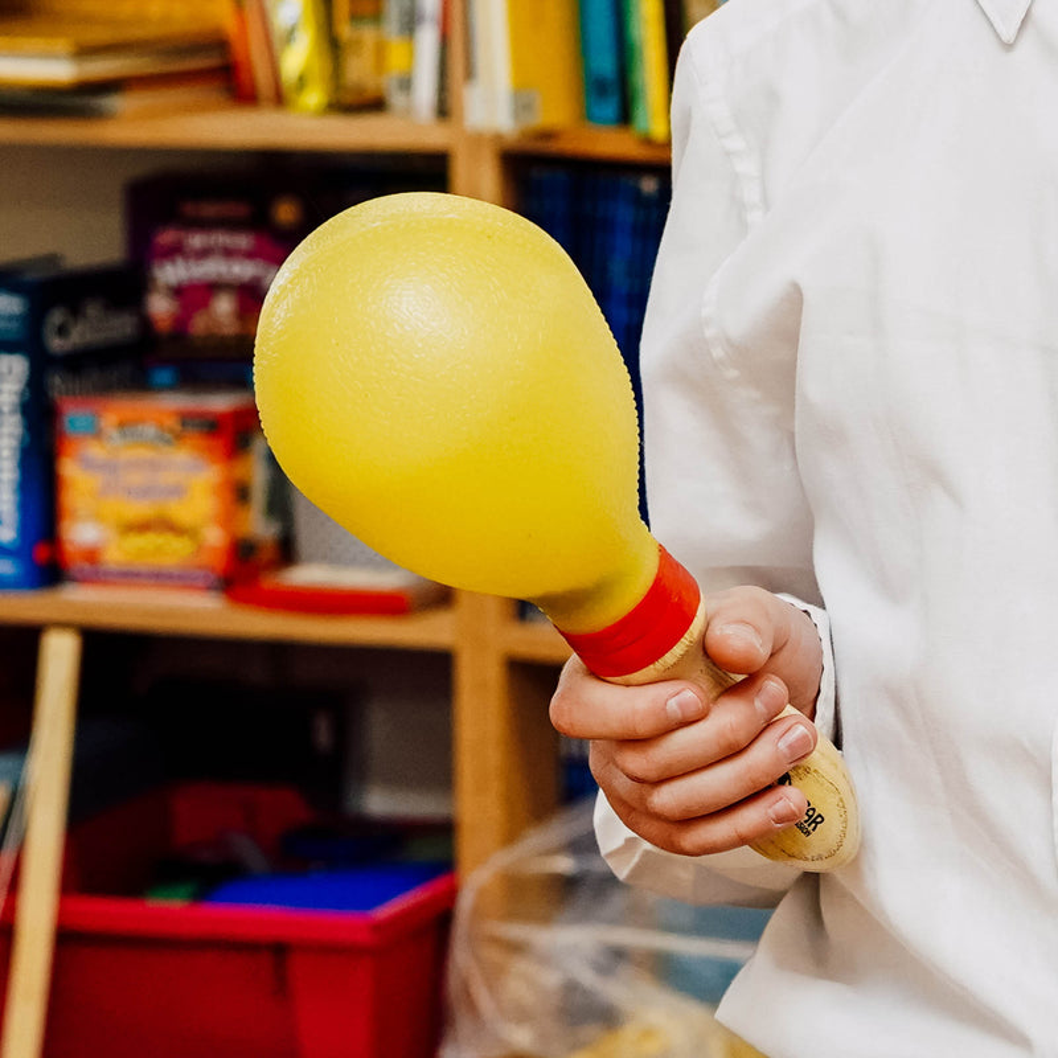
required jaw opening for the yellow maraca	4 inches.
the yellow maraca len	9 inches.
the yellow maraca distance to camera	30 inches.
